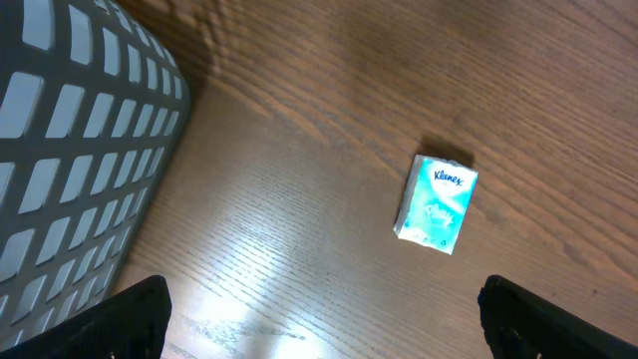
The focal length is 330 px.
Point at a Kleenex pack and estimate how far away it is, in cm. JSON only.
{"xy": [438, 203], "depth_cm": 27.4}
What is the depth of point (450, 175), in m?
0.273
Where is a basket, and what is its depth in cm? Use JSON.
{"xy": [70, 150], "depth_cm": 15.2}
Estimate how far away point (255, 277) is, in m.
0.320
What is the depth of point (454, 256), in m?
0.309
